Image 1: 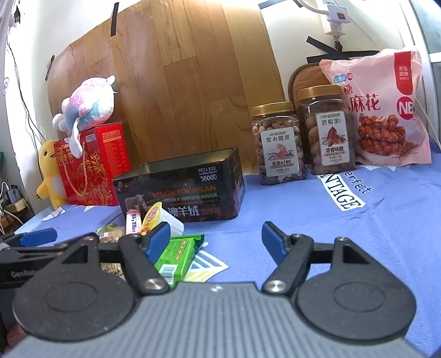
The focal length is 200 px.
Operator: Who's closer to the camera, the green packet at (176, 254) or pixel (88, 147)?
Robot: the green packet at (176, 254)
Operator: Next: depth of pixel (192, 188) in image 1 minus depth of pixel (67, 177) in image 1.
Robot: -17.4cm
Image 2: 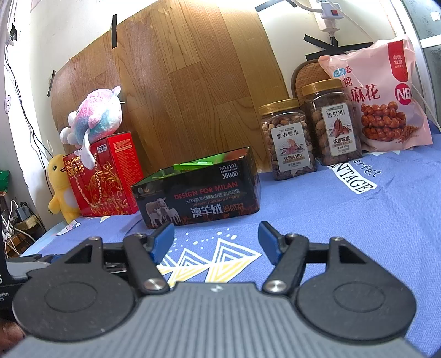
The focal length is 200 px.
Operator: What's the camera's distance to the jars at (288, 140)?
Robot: 36.9cm
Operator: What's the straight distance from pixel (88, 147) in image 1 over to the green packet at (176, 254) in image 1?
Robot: 37.2cm
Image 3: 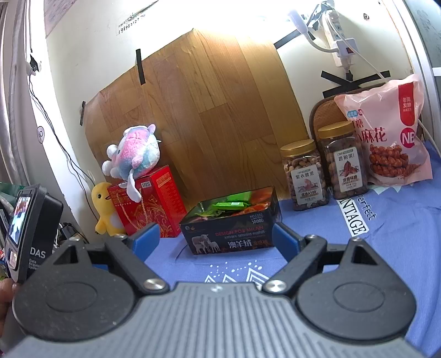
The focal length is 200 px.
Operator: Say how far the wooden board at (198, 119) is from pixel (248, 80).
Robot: 17.5cm
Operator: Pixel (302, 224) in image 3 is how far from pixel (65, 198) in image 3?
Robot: 87.3cm
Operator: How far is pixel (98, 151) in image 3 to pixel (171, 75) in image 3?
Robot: 43.3cm
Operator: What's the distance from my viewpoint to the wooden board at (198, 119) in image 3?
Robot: 55.9cm
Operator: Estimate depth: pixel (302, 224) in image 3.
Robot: 39.9cm
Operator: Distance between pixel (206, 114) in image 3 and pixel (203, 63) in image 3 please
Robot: 14.5cm
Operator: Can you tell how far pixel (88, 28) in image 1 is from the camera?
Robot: 43.5cm
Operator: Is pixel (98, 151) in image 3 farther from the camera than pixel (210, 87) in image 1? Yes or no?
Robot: yes
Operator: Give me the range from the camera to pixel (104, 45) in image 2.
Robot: 46.3cm
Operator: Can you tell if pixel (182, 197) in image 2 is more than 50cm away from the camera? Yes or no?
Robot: no
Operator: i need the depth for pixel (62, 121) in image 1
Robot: 41.9cm
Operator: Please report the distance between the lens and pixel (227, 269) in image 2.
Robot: 19.0cm
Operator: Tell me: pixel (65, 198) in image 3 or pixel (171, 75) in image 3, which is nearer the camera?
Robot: pixel (171, 75) in image 3
